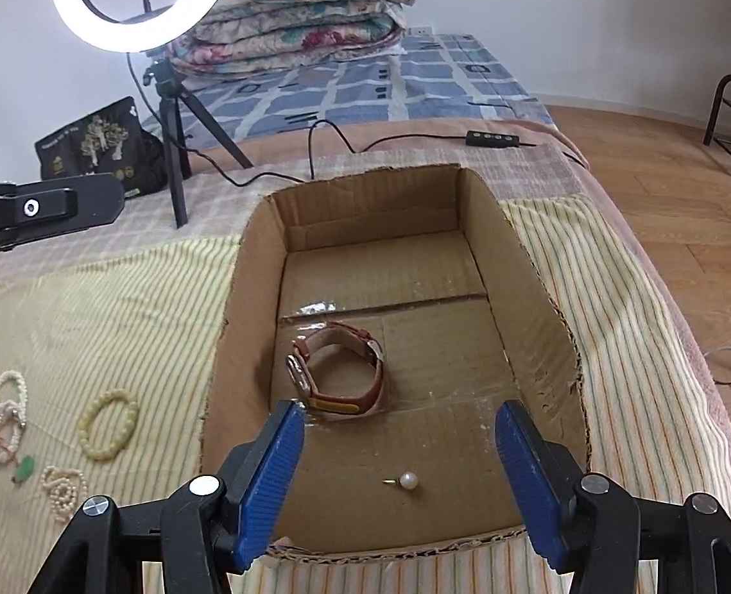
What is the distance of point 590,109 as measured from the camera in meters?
1.389

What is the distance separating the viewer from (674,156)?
107.7 cm

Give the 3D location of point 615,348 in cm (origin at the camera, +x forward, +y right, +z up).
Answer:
(23.1, 17.1, -3.5)

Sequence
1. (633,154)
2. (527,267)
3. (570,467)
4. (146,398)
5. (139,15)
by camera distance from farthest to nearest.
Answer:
(633,154)
(139,15)
(146,398)
(527,267)
(570,467)

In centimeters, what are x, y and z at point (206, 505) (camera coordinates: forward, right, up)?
(6.8, -3.3, -4.2)

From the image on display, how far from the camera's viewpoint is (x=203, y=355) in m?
0.277

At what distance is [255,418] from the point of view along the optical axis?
21.5 cm

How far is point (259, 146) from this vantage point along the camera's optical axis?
537 mm

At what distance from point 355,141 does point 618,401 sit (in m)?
0.442

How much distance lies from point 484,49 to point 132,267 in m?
1.133

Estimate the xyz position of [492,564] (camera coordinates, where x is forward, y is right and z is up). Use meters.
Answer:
(0.157, 0.061, -0.134)

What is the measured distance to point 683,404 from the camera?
190 millimetres

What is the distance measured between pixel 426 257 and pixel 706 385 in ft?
0.815

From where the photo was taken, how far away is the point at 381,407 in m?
0.224

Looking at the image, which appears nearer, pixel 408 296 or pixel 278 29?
pixel 408 296

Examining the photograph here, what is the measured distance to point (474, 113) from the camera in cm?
58.1

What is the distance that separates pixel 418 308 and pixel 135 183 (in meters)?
0.463

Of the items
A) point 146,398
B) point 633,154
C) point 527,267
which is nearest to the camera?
point 527,267

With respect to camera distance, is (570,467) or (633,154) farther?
(633,154)

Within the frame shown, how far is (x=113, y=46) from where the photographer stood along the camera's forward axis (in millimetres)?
316

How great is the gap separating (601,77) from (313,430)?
1816 millimetres

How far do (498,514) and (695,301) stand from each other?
795mm

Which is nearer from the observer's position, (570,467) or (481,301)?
(570,467)
